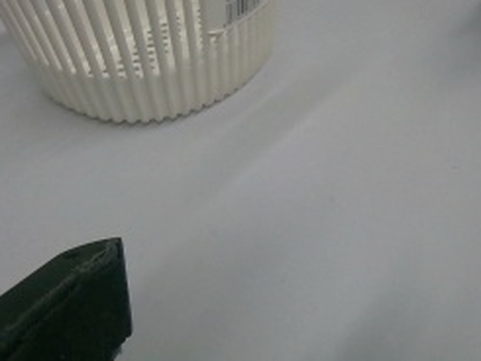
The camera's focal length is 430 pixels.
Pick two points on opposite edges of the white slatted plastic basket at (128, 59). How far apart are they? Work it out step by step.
Actual size ≈ 12.6 cm
Opposite edges: (24, 56), (266, 56)
Size in the image = 266 - 24 = 242 px
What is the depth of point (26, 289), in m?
0.069
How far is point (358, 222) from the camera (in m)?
0.205
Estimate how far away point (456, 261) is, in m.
0.195
